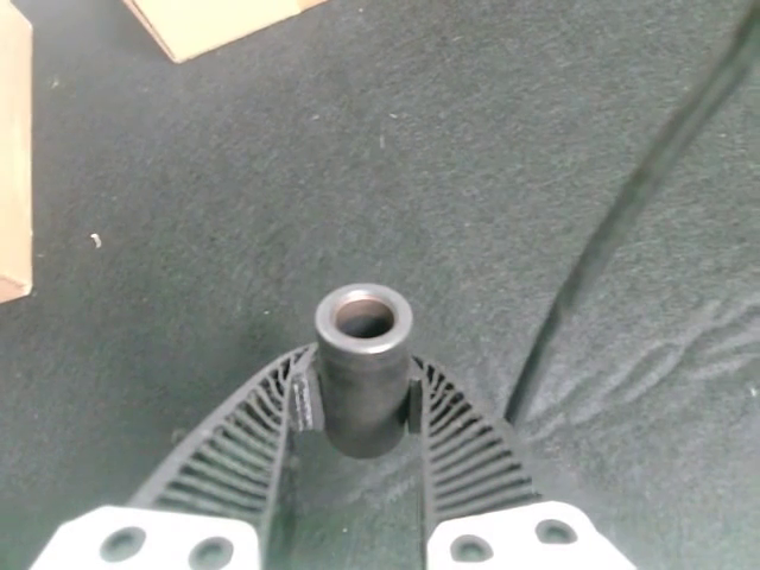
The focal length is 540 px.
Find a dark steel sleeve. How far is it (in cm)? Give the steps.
Pixel: (362, 320)
Edge pixels: (320, 371), (409, 371)
Span in pixels = 409 - 320 = 89 px
Real span ≈ 1.9 cm
Depth = focal length × real span / span in pixels = 540 × 1.9 / 89 = 11.5 cm
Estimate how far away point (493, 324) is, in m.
0.174
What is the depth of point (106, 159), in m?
0.225
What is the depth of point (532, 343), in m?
0.170
